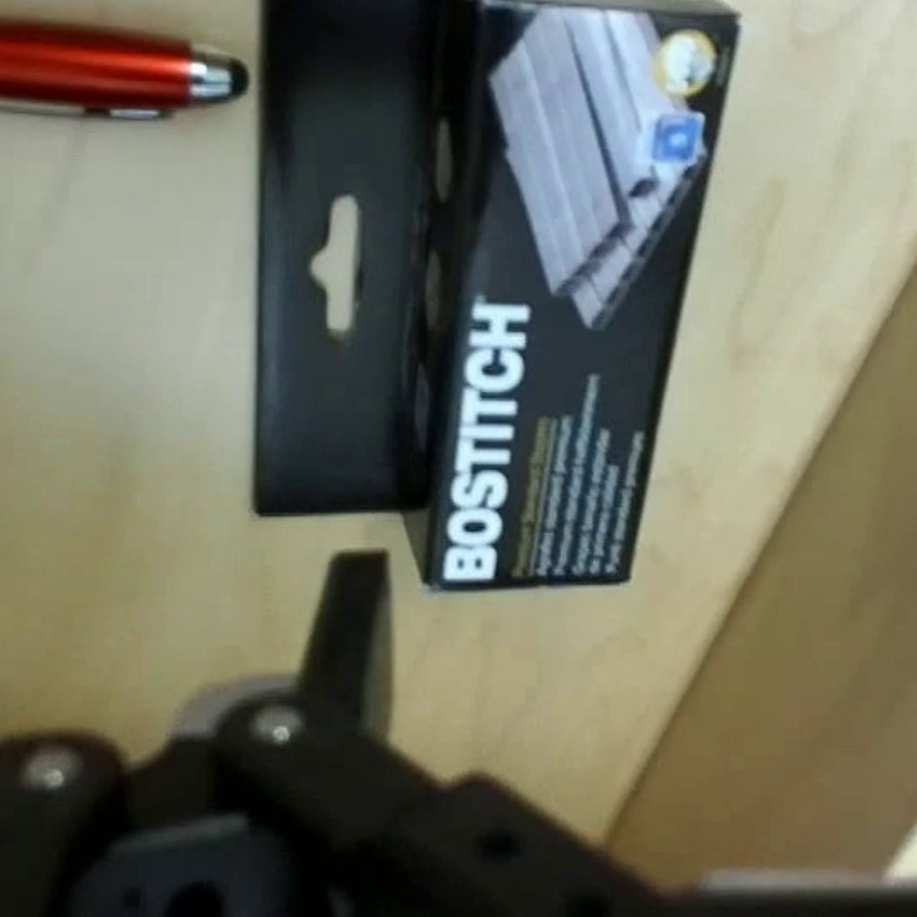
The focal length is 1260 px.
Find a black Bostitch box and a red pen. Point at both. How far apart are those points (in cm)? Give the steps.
Black Bostitch box: pixel (492, 97), depth ≈ 18.8 cm
Red pen: pixel (35, 67), depth ≈ 19.0 cm
Gap in the image plane ≈ 6.9 cm
Depth gap = 19.0 - 18.8 = 0.2 cm
Distance = √(gap in the image plane² + depth gap²) = √(6.9² + 0.2²) = 6.9 cm
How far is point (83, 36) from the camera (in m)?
0.192
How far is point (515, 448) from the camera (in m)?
0.221
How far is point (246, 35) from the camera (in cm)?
20.4
